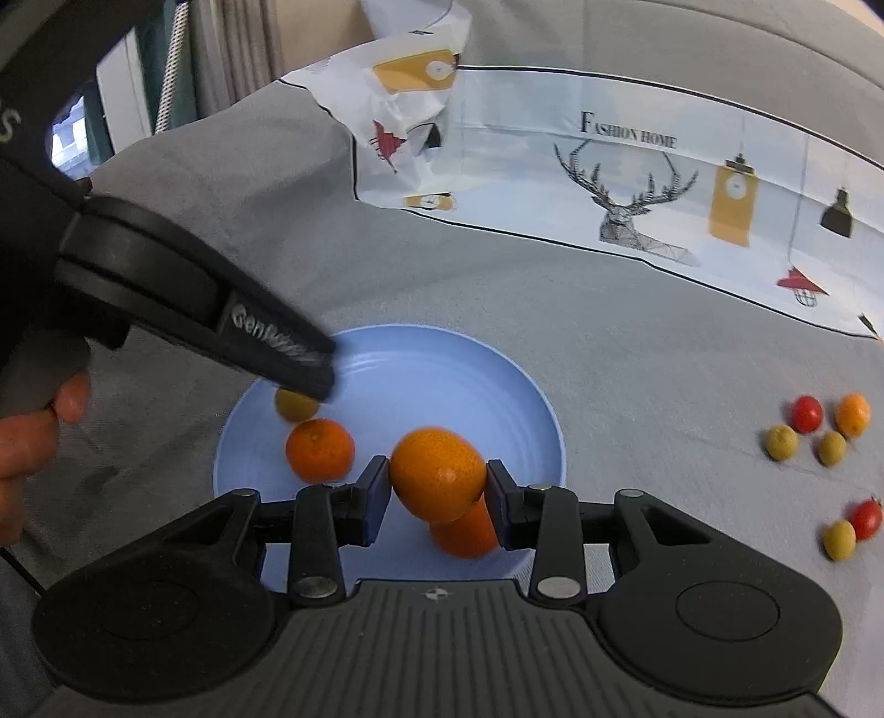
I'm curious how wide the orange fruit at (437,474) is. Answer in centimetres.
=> 3.1 centimetres
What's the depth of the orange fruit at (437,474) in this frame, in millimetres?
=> 121 millimetres
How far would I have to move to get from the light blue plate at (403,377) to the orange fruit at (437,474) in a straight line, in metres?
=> 0.158 metres
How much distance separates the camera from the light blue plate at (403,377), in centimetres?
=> 27.5 centimetres
